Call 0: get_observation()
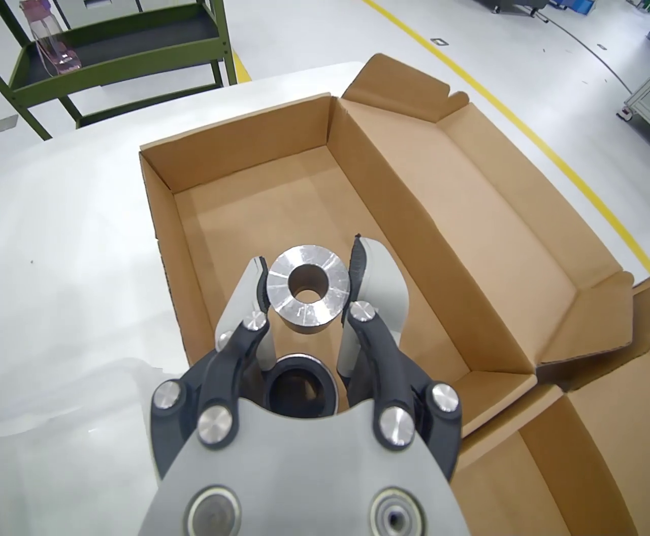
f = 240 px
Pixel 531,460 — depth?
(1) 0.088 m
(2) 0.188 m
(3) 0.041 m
2
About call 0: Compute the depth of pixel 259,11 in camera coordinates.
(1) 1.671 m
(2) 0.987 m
1
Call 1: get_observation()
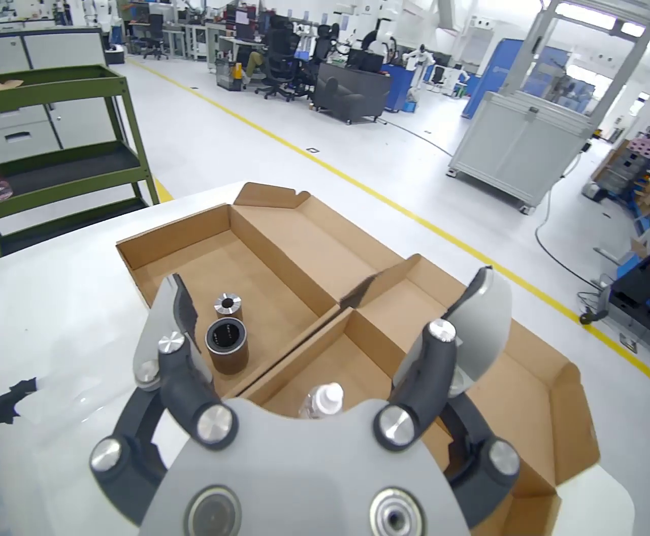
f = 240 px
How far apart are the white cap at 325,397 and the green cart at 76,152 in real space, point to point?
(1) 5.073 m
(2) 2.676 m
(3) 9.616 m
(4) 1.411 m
4
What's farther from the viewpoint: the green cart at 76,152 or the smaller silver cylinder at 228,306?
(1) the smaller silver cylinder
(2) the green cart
2
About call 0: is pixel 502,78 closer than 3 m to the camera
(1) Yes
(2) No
1
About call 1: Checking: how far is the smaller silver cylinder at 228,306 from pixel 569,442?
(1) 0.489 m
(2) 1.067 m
1
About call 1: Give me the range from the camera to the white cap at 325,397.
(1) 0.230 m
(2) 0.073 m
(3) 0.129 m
1
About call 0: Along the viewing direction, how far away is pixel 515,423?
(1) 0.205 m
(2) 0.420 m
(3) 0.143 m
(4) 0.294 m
3
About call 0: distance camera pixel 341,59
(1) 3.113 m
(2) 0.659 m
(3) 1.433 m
3
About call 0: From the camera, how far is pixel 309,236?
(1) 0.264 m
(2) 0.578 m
1
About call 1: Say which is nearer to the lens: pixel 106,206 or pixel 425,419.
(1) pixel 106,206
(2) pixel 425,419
2
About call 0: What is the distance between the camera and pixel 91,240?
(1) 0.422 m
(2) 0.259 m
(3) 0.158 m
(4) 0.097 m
2
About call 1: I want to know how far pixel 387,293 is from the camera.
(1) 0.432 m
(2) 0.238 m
1
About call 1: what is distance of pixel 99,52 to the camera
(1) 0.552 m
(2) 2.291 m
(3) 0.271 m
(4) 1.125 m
4
